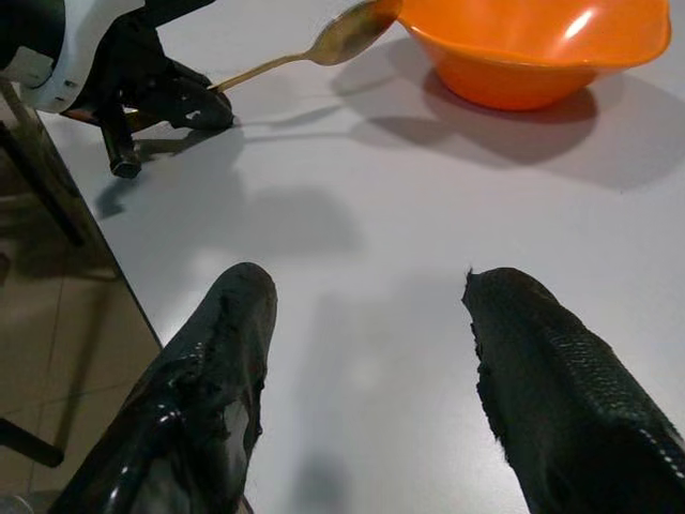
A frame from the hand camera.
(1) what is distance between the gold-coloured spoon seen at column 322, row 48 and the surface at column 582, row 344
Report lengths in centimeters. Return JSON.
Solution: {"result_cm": 24.5}
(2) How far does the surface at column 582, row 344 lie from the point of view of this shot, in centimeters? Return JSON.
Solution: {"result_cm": 6.5}
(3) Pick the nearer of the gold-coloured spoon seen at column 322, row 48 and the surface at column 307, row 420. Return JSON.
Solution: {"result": "surface at column 307, row 420"}
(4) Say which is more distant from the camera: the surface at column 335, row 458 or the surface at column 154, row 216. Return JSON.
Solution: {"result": "surface at column 154, row 216"}
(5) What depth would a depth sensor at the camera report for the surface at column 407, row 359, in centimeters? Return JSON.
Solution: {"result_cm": 18.2}
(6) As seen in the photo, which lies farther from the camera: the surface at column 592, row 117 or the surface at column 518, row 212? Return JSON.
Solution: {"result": "surface at column 592, row 117"}
